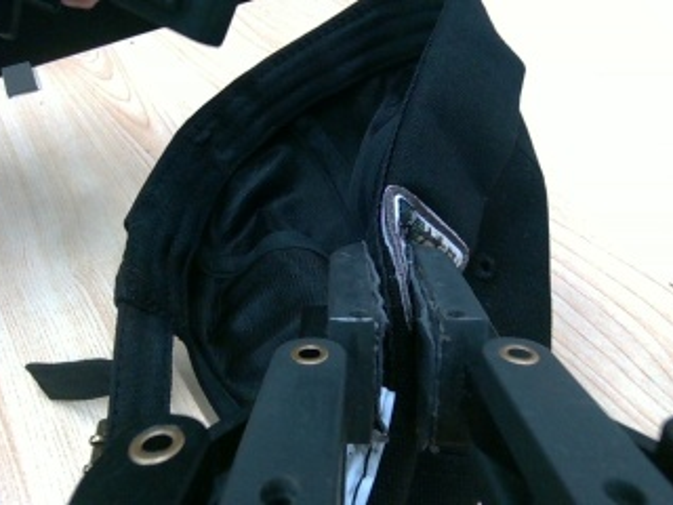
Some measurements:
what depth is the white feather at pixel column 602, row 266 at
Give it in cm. White feather not found
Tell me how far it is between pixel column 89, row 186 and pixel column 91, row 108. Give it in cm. 9.0
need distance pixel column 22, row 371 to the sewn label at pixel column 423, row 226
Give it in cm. 17.9
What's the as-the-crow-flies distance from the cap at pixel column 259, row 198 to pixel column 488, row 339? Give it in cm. 14.7
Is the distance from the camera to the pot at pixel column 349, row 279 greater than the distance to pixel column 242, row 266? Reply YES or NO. Not visible
